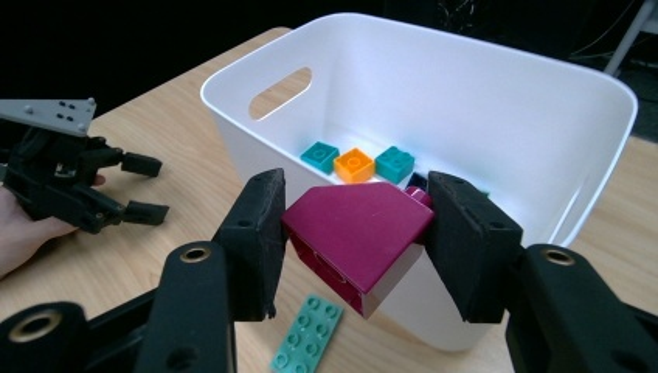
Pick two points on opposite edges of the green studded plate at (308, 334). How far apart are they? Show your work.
True size ≈ 3.1 cm
Opposite edges: (288, 330), (324, 348)
Size in the image = sqrt((324 - 288)^2 + (348 - 330)^2) = 40 px
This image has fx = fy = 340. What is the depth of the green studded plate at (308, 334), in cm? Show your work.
Depth = focal length * true size / size in the image = 340 * 3.1 / 40 = 26.4 cm
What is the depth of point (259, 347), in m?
0.267
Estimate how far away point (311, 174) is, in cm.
18.8
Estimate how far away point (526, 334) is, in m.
0.068
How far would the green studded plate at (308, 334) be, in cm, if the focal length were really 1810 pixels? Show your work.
Depth = focal length * true size / size in the image = 1810 * 3.1 / 40 = 140.3 cm
